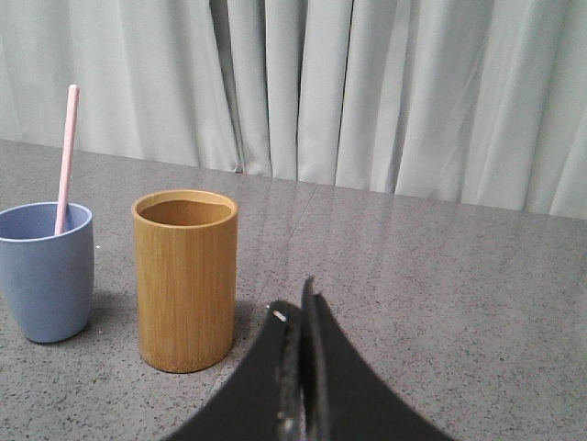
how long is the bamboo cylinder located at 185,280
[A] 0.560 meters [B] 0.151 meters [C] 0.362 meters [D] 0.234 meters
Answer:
B
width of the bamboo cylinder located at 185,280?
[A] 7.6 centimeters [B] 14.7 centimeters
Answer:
A
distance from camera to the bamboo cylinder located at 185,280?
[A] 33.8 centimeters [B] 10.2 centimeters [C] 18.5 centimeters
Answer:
A
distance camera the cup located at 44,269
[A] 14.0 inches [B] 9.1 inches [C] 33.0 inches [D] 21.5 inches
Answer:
A
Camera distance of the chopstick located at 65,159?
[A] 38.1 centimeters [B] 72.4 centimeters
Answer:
A
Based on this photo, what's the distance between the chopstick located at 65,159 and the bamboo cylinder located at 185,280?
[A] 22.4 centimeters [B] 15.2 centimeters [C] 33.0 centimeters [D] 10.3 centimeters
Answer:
B
